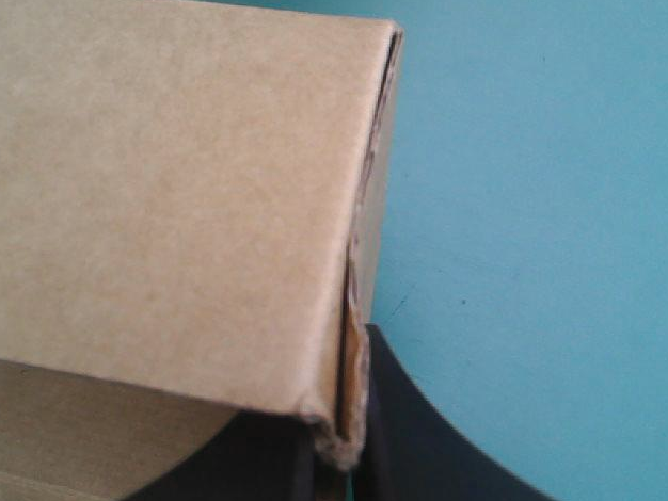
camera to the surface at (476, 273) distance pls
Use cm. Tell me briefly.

Roughly 33.0 centimetres.

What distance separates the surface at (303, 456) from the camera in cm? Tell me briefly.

7.2 centimetres.

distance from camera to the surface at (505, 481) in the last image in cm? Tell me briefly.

I'd say 6.6 centimetres.

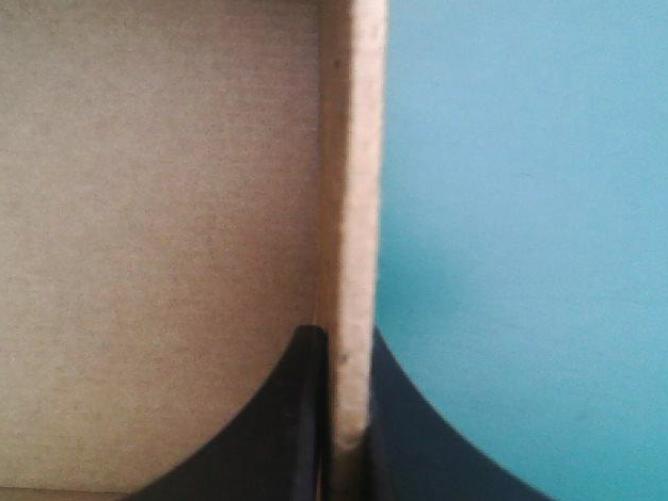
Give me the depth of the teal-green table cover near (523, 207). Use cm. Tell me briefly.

Depth: 17.6 centimetres.

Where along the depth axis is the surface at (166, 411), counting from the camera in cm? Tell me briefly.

Depth: 18.6 centimetres.

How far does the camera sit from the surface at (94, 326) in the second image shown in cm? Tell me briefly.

18.1 centimetres.

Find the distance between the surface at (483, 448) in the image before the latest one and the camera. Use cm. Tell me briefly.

Estimated at 32.2 centimetres.

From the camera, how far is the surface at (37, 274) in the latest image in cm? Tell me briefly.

Roughly 17.8 centimetres.

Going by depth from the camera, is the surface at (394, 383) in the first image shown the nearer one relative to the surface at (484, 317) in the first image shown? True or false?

True.

